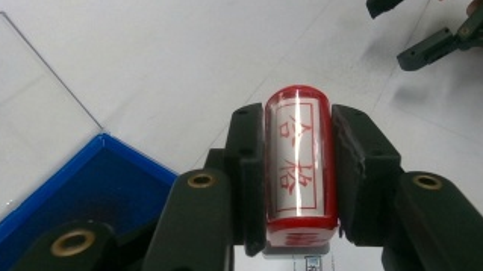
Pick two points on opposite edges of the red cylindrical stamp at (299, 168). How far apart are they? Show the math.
Real span ≈ 5.4 cm
Opposite edges: (296, 85), (302, 247)
Span in the image = √((302 - 296)² + (247 - 85)²) = 162 px
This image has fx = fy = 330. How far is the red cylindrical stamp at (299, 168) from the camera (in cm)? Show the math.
Distance from the camera = focal length · real span / span in the image = 330 · 5.4 / 162 = 11.0 cm
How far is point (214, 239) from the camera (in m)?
0.06
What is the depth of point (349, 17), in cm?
34.1
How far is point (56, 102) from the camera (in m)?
0.26
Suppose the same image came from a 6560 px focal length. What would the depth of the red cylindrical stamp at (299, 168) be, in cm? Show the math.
Distance from the camera = focal length · real span / span in the image = 6560 · 5.4 / 162 = 218.7 cm
